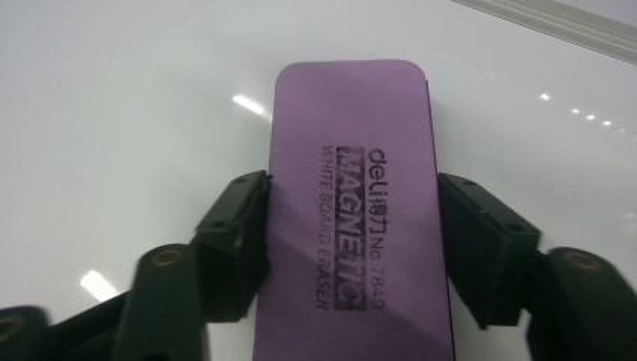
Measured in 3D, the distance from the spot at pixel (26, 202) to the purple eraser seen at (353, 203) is 5.4 inches.
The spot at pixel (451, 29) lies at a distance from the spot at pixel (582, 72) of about 2.2 inches.
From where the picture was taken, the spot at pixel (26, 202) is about 5.3 inches away.
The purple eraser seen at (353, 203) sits 3.4 inches from the camera.
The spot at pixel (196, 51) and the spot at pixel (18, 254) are 4.3 inches apart.
